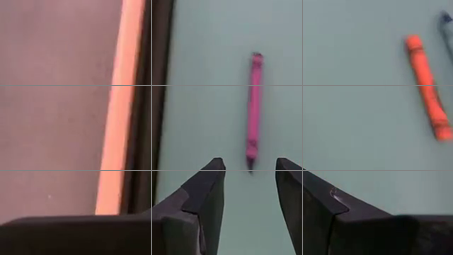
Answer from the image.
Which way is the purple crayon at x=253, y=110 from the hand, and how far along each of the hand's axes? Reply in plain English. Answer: To get to the purple crayon at x=253, y=110: 0.3 in right, 0.3 in up and 2.9 in forward.
